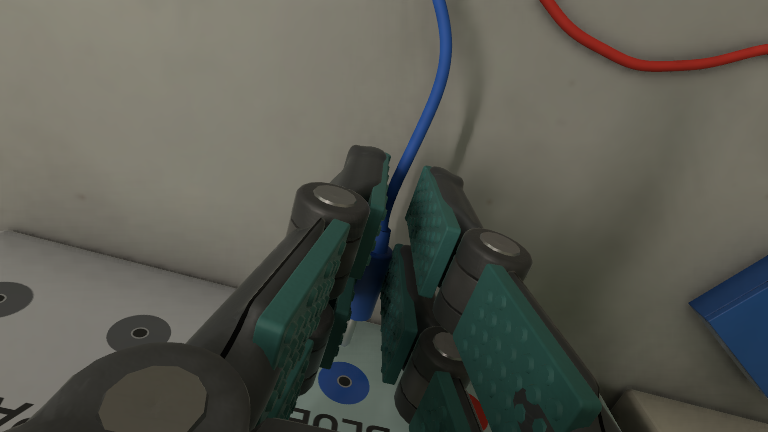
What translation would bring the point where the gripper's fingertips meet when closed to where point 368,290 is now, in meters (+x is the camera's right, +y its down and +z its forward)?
(-0.006, 0.016, 0.019)

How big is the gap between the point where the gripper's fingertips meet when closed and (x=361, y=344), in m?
0.087

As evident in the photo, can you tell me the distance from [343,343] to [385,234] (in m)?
0.051

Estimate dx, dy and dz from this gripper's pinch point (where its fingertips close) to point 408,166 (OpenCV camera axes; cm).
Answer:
(0.8, -2.7, 0.7)

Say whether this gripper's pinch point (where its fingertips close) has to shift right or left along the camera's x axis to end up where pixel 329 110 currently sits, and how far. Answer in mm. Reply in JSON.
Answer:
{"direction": "left", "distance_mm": 23}

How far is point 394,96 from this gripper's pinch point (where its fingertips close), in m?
0.072

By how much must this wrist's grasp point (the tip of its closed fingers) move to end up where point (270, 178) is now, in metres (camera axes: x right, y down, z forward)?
(-0.051, -0.027, 0.057)

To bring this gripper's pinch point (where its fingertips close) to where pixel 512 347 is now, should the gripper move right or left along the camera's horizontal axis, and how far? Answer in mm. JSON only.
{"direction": "right", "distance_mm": 21}

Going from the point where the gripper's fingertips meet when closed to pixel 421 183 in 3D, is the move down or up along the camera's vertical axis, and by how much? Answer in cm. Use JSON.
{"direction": "up", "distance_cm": 2.1}

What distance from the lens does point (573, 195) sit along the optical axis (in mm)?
187

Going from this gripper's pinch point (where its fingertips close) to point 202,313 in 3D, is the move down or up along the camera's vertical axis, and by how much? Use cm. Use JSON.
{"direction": "down", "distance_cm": 3.3}

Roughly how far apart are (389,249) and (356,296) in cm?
2.1

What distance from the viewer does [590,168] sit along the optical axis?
0.182m

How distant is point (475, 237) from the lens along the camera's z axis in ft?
0.297

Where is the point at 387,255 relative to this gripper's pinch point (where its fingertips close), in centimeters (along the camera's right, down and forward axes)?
(0.1, 0.3, 1.6)

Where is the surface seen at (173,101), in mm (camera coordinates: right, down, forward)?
(-87, -47, 172)

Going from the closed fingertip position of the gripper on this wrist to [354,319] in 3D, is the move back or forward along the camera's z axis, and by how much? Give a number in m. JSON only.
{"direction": "forward", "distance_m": 0.024}

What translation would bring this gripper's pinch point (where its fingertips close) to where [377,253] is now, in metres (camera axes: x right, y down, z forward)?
(-0.002, 0.003, 0.015)

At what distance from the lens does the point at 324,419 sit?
156mm
